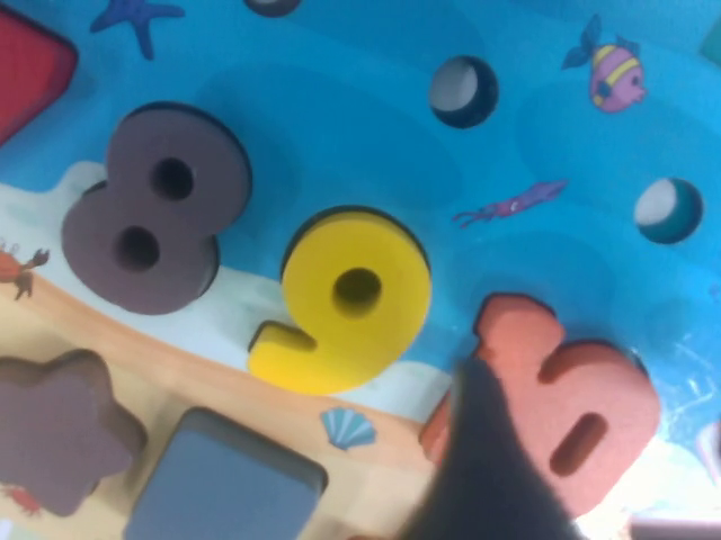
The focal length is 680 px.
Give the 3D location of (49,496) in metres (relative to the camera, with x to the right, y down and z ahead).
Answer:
(-0.061, 0.044, 0.138)

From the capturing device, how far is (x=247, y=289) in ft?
0.433

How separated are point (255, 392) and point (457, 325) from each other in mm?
43

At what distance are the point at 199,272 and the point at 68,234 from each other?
0.080 feet

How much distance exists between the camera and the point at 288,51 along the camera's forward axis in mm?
120

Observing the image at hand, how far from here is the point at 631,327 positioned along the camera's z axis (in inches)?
5.20

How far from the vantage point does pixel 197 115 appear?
0.121 meters

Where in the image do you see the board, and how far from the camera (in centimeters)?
(339, 101), 12.2 centimeters

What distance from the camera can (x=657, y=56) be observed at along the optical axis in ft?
0.389

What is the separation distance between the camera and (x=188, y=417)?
137 mm

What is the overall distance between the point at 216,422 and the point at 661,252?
9.2 centimetres

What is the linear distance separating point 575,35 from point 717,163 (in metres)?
0.035

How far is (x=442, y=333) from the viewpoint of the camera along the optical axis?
0.437ft

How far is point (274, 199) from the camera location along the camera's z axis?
0.417 ft

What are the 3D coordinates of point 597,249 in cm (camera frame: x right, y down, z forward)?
(4.6, -0.5, 12.8)
